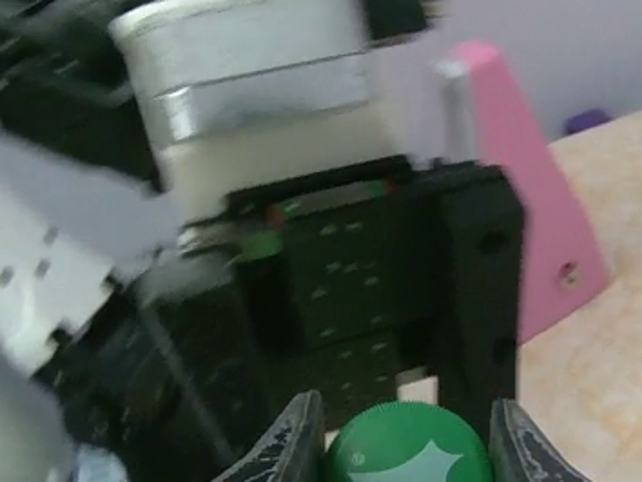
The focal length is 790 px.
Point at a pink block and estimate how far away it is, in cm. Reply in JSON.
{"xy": [490, 116], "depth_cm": 48.1}
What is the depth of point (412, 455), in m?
0.114
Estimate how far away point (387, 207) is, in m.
0.193
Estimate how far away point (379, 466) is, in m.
0.106
